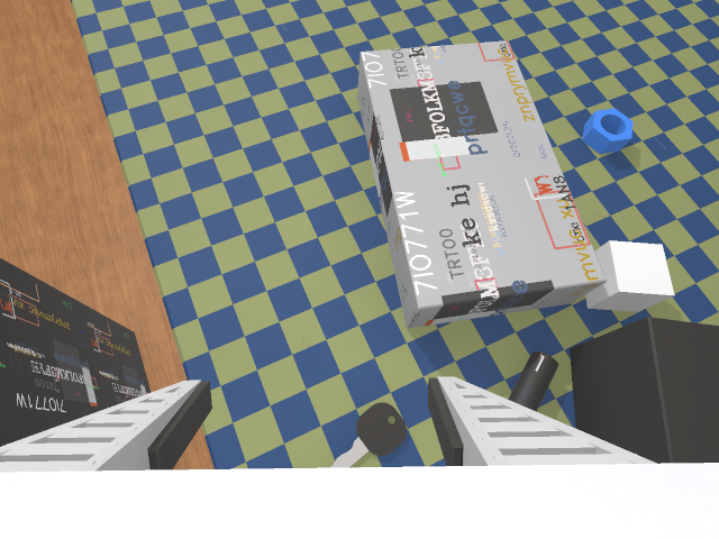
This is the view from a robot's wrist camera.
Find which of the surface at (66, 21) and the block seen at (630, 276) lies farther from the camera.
The surface at (66, 21).

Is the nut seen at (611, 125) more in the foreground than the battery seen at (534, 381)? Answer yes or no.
No.

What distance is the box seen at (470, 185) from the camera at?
22.7 cm.

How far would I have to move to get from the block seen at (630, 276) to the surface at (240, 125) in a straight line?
24.9 cm.

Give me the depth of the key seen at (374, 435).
21.0 cm.

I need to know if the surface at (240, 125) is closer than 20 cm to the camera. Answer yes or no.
No.

